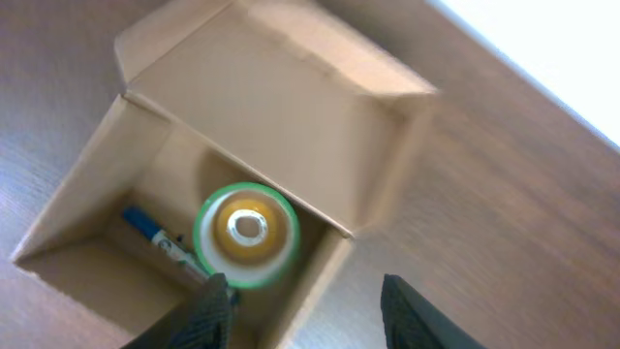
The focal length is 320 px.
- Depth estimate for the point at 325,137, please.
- 269 mm
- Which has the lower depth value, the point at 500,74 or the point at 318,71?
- the point at 318,71
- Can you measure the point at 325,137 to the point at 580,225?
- 326 mm
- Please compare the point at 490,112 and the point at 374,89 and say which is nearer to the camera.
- the point at 374,89
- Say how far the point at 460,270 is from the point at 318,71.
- 261 mm
